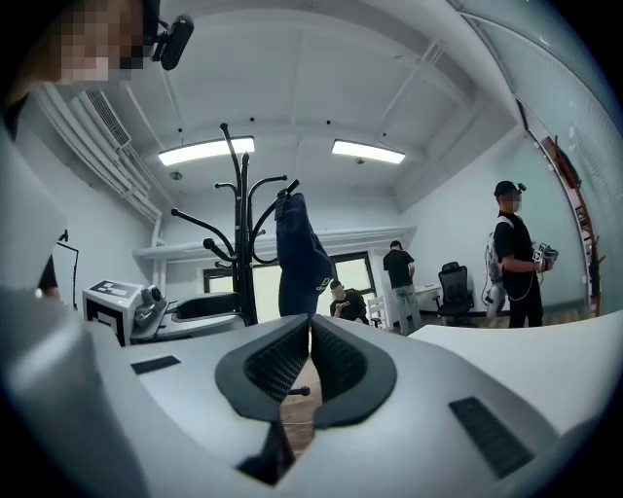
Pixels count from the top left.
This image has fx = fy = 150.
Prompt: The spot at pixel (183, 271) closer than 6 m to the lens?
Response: Yes

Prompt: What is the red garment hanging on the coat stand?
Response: The garment hanging on the coat stand is dark blue, not red.

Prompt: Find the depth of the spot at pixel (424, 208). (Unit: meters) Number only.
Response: 2.83

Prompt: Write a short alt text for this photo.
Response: A fisheye view from a gripper shows an office-like room with a black coat stand and several people in dark shirts.

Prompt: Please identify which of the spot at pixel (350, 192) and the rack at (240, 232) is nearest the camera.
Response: rack at (240, 232)

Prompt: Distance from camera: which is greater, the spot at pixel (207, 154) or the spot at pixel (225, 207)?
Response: spot at pixel (225, 207)

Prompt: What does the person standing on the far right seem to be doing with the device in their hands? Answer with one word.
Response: Holding

